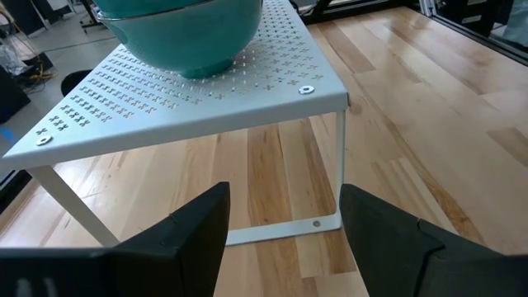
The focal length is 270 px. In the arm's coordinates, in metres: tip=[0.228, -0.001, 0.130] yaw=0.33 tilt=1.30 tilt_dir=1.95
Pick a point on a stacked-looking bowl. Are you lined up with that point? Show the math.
Stacked-looking bowl: pixel (186, 35)
Going straight down, the gripper lands: below the picture
Error right in the picture ≈ -0.048 m
Error up in the picture ≈ 0.086 m
Picture right, in the arm's axes = (cos(yaw), sin(yaw)) = (cos(0.33), sin(0.33)) = (0.946, 0.324)
Picture up, in the arm's axes = (-sin(yaw), cos(yaw)) = (-0.324, 0.946)
Move = error right × picture right + error up × picture up = -0.048 × (0.946, 0.324) + 0.086 × (-0.324, 0.946) = (-0.073, 0.066) m
New position = tip + move = (0.228, -0.001) + (-0.073, 0.066) = (0.155, 0.065) m
Distance to move = √((-0.073)² + 0.066²) = 0.098 m
Lined up (within 0.02 m)? 0.098 ≥ 0.02, so no
